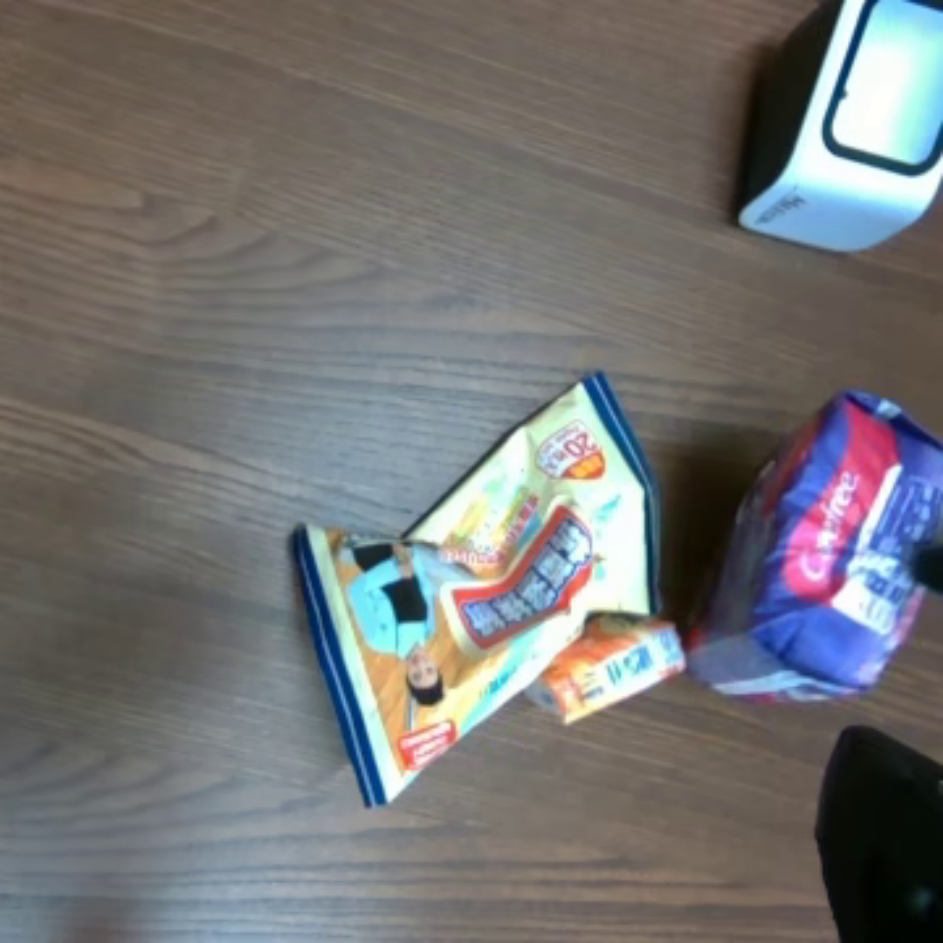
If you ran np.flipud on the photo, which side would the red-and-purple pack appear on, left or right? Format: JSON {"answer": "right"}
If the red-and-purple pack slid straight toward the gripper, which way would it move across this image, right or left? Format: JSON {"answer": "left"}
